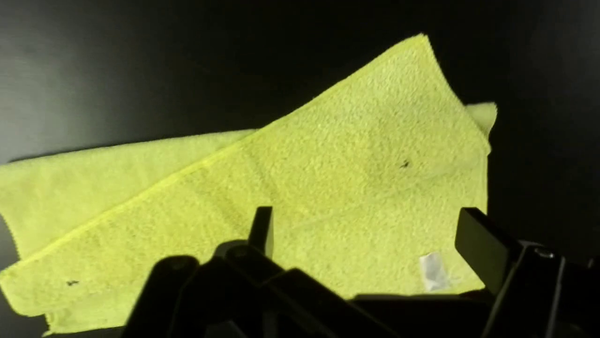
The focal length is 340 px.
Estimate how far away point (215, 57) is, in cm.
24.1
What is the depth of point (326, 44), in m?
0.24
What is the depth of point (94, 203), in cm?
25.0
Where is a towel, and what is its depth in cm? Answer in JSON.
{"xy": [346, 159], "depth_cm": 25.6}
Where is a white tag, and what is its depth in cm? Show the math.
Position in the image: (433, 271)
Edges: (421, 275), (445, 269)
Size in pixels = sqrt((445 - 421)^2 + (275 - 269)^2) = 25 px
Actual size ≈ 2.0 cm
Depth = focal length * actual size / size in pixels = 340 * 2.0 / 25 = 27.2 cm
